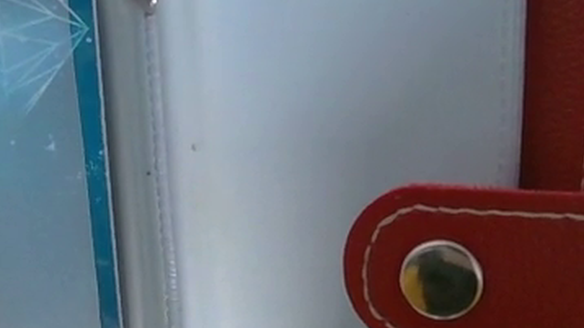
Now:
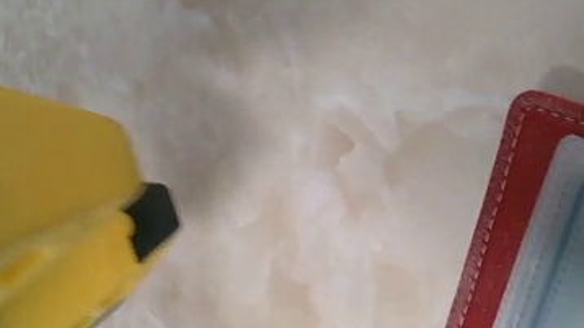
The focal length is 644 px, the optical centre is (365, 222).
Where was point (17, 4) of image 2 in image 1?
out of view
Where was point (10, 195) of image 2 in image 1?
out of view
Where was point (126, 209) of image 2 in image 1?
out of view
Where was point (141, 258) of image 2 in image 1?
out of view
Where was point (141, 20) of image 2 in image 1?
out of view
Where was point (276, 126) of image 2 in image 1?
out of view
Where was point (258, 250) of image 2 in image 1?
out of view
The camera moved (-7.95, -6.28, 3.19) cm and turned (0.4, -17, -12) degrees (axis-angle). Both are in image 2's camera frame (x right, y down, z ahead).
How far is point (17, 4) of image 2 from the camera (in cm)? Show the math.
Same point in image 1: out of view, so can't triangulate
Depth by eye ≈ 35.5 cm
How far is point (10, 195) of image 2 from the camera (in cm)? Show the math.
Same point in image 1: out of view, so can't triangulate
Depth by eye ≈ 10.4 cm
